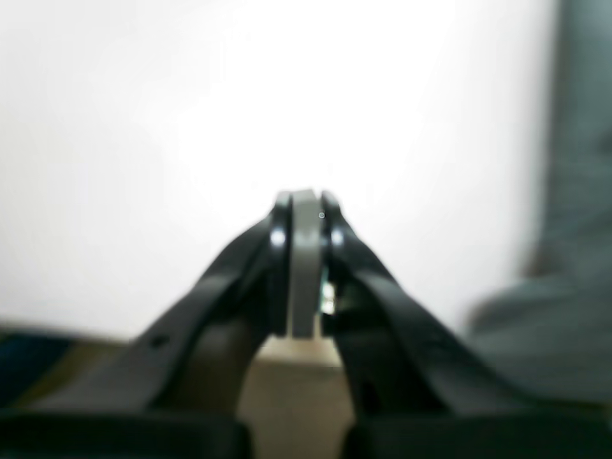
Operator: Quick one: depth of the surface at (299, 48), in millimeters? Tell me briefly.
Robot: Maybe 146 mm.
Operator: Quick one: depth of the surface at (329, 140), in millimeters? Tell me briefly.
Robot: Maybe 154 mm.
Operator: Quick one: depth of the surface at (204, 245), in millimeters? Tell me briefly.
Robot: Maybe 175 mm.
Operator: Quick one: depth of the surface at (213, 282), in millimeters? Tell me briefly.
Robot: Maybe 78 mm.
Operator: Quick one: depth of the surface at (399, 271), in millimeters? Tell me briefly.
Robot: Maybe 167 mm.
